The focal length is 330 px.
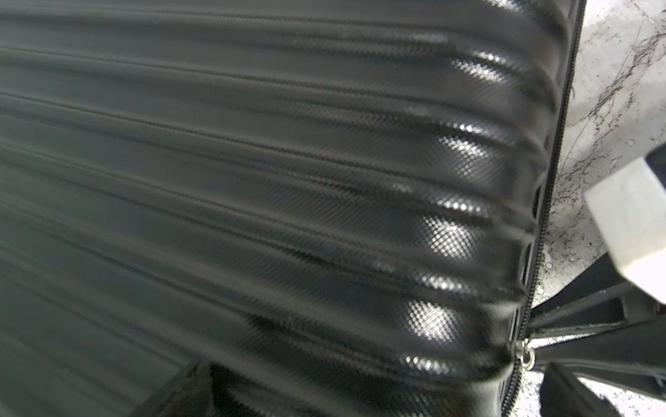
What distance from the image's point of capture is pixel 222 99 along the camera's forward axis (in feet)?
0.340

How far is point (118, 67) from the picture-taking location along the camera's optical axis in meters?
0.123

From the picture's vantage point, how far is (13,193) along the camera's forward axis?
14.8 centimetres

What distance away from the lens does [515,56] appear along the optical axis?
7.5cm

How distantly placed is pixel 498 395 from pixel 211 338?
8.2cm

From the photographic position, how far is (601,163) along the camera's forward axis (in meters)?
0.240

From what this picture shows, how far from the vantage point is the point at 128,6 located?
0.121m

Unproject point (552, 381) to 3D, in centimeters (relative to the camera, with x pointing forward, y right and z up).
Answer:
(7.8, 5.3, -3.9)

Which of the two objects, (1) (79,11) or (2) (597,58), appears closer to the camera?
(1) (79,11)

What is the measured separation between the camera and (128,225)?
0.397 feet

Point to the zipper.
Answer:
[558,133]

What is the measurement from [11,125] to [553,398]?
21.1 cm

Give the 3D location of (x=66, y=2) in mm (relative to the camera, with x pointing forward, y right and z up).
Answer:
(136, -103, 75)

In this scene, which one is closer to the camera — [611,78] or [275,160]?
[275,160]

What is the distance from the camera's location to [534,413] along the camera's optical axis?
0.249 ft

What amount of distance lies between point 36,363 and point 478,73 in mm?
178

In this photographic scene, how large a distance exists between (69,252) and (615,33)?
37.4 cm

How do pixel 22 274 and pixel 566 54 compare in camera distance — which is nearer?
pixel 566 54
